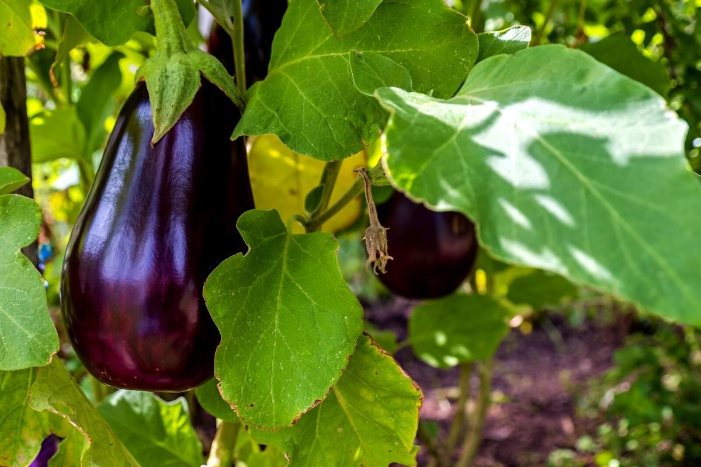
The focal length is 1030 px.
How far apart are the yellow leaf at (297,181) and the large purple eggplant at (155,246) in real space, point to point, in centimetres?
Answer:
It's about 22.2 cm.
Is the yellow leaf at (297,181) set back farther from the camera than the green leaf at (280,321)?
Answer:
yep
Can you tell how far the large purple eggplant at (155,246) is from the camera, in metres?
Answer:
Somewhere near 0.493 m.
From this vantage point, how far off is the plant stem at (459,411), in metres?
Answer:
Around 1.044 m.
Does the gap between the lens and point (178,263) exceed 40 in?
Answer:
nope
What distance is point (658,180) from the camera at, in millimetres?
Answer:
Close to 391 mm.
